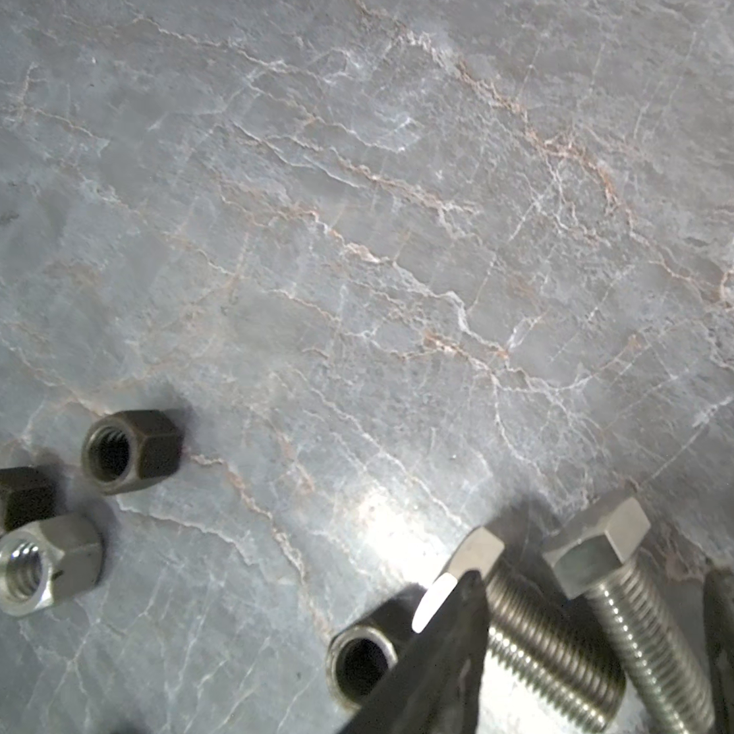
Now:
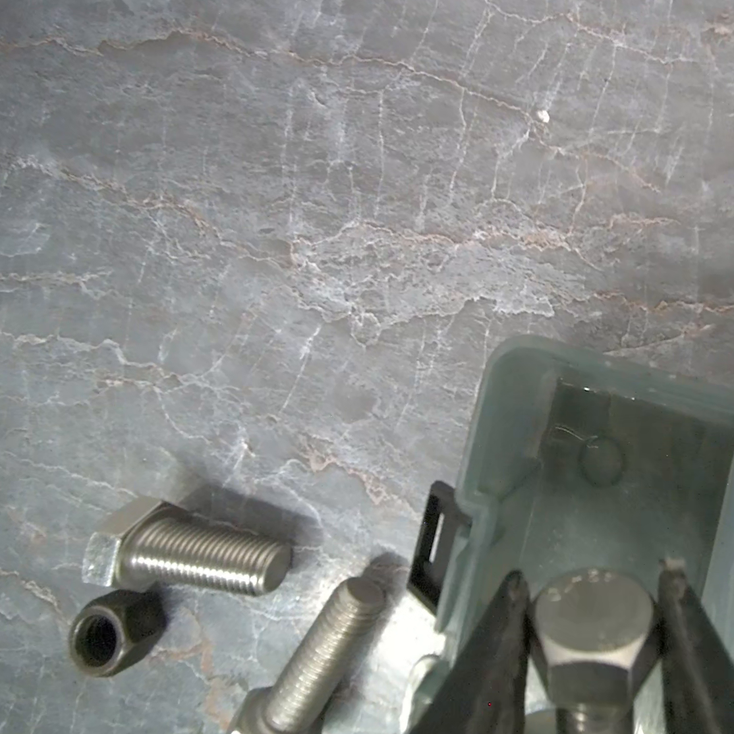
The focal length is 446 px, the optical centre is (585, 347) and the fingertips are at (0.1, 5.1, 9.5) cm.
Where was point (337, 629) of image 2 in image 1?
out of view
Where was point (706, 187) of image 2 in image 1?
out of view
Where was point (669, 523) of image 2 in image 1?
out of view
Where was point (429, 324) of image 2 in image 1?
out of view
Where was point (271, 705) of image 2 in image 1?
out of view
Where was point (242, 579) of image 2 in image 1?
[584, 707]
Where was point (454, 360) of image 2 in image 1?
out of view
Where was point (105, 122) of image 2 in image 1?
[525, 25]
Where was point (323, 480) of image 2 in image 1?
[677, 595]
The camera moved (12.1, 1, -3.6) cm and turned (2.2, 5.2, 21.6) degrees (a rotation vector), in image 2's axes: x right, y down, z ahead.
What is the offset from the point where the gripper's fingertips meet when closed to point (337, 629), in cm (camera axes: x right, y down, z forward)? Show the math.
Match in image 1: out of view, so can't triangulate
Depth ≈ 13.4 cm
Right of the camera ≈ -7.5 cm
Down from the camera ≈ 7.9 cm
From the fingertips = (right, down, depth) - fingertips = (-7.5, 7.9, 13.4) - (0.1, 5.1, 9.5) = (-7.6, 2.8, 3.9) cm
Is that point where the fingertips would close? no
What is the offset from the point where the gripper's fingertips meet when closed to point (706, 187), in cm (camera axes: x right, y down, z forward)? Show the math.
Match in image 1: out of view, so can't triangulate
Depth ≈ 14.3 cm
Right of the camera ≈ 3.9 cm
Down from the camera ≈ -4.8 cm
From the fingertips = (right, down, depth) - fingertips = (3.9, -4.8, 14.3) - (0.1, 5.1, 9.5) = (3.8, -9.9, 4.8) cm
Is that point where the fingertips would close? no
